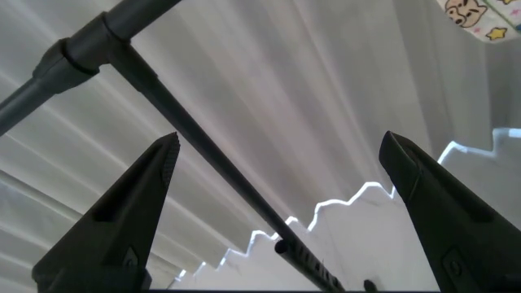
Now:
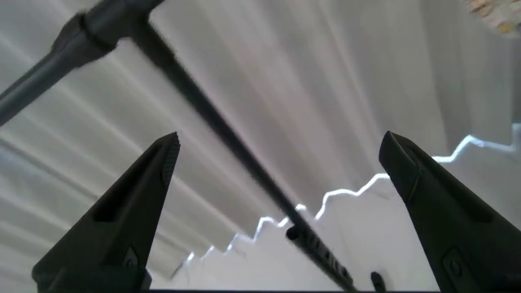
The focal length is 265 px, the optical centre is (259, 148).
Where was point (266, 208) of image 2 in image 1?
[257, 222]
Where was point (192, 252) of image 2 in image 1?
[184, 269]
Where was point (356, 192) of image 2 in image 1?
[347, 202]
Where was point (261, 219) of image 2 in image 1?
[254, 232]
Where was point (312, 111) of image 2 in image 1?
[299, 122]
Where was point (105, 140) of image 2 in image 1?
[92, 158]
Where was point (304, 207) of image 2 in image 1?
[295, 219]
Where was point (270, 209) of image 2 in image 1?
[261, 223]
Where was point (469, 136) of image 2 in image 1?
[452, 142]
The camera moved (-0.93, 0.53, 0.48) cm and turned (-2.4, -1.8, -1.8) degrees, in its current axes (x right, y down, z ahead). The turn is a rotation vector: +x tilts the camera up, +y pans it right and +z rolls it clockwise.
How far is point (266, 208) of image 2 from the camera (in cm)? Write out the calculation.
Match in image 1: (257, 222)
Lens distortion: small
Without the rotation = (257, 222) rotated by (2.4, 1.8, 1.8) degrees = (263, 210)
Shift in x = 263 − 266 = -3 px, too small to triangulate
Estimated depth ≈ 138.1 cm
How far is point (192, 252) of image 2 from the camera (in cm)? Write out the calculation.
Match in image 1: (184, 269)
Lens distortion: small
Without the rotation = (184, 269) rotated by (2.4, 1.8, 1.8) degrees = (191, 253)
Shift in x = 191 − 192 = -1 px, too small to triangulate
Estimated depth ≈ 153.2 cm
